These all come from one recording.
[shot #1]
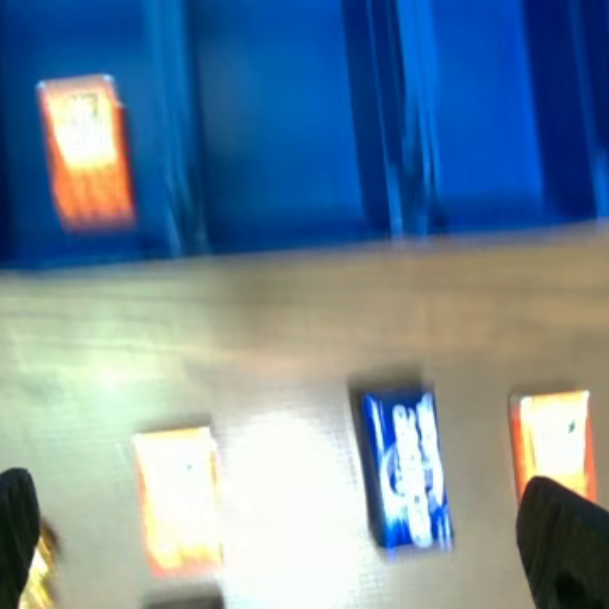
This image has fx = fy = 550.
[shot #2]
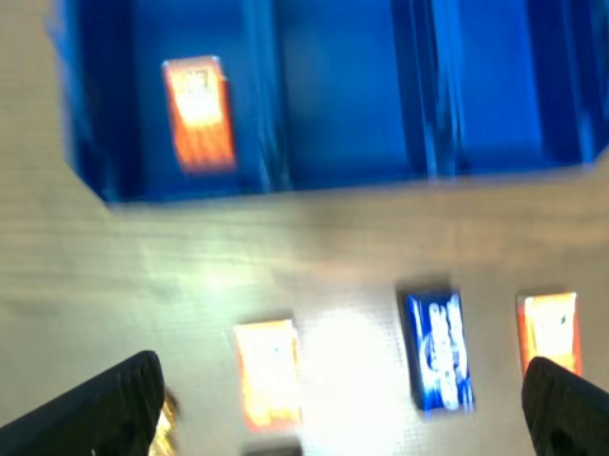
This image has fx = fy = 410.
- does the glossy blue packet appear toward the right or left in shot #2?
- Right
